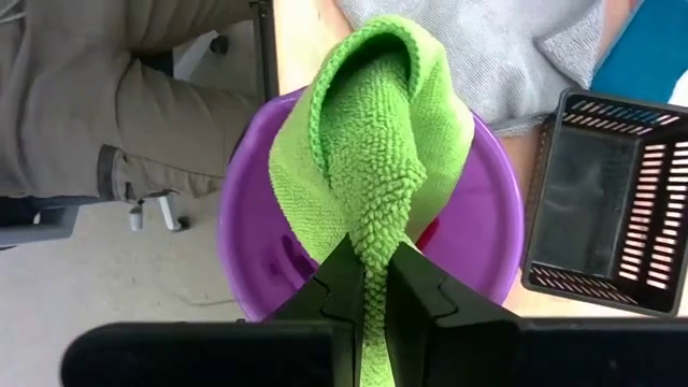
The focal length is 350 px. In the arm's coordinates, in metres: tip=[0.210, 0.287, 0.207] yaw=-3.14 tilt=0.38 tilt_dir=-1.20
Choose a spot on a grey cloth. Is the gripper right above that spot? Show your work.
Grey cloth: at (521, 43)
Going straight down, the gripper lands at: (388, 210)
Offset right in the image ~ 0.118 m
Offset up in the image ~ 0.151 m
Image right, in the arm's axes = (cos(yaw), sin(yaw)) = (cos(-3.14), sin(-3.14)) = (-1.000, -0.002)
Image up, in the arm's axes = (-sin(yaw), cos(yaw)) = (0.002, -1.000)
Move = offset right * image right + offset up * image up = 0.118 * (-1.000, -0.002) + 0.151 * (0.002, -1.000) = (-0.118, -0.151) m
New position = tip + move = (0.210, 0.287) + (-0.118, -0.151) = (0.092, 0.136) m
Distance to move = sqrt((-0.118)**2 + (-0.151)**2) = 0.192 m
Lined up (within 0.02 m)? 0.192 >= 0.02, so no
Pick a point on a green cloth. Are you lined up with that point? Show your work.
Green cloth: at (369, 152)
Going straight down, the gripper lands at: (388, 210)
Offset right in the image ~ -0.002 m
Offset up in the image ~ 0.029 m
Image right, in the arm's axes = (cos(yaw), sin(yaw)) = (cos(-3.14), sin(-3.14)) = (-1.000, -0.002)
Image up, in the arm's axes = (-sin(yaw), cos(yaw)) = (0.002, -1.000)
Move = offset right * image right + offset up * image up = -0.002 * (-1.000, -0.002) + 0.029 * (0.002, -1.000) = (0.002, -0.029) m
New position = tip + move = (0.210, 0.287) + (0.002, -0.029) = (0.212, 0.258) m
Distance to move = sqrt(0.002**2 + (-0.029)**2) = 0.029 m
Lined up (within 0.02 m)? 0.029 >= 0.02, so no
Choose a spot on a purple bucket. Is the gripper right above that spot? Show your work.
Purple bucket: at (474, 246)
Going straight down, the gripper lands at: (388, 210)
Offset right in the image ~ 0.052 m
Offset up in the image ~ -0.014 m
Image right, in the arm's axes = (cos(yaw), sin(yaw)) = (cos(-3.14), sin(-3.14)) = (-1.000, -0.002)
Image up, in the arm's axes = (-sin(yaw), cos(yaw)) = (0.002, -1.000)
Move = offset right * image right + offset up * image up = 0.052 * (-1.000, -0.002) + (-0.014) * (0.002, -1.000) = (-0.052, 0.014) m
New position = tip + move = (0.210, 0.287) + (-0.052, 0.014) = (0.158, 0.301) m
Distance to move = sqrt((-0.052)**2 + 0.014**2) = 0.054 m
Lined up (within 0.02 m)? 0.054 >= 0.02, so no
